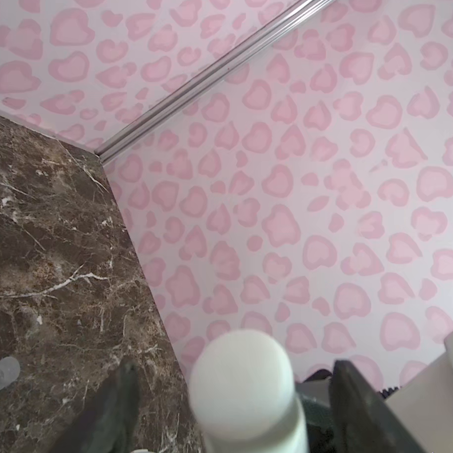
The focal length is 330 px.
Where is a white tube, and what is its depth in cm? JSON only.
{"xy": [241, 381], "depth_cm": 7.3}
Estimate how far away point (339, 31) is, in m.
0.765
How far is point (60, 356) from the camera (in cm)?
44.3
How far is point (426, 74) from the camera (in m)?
0.703
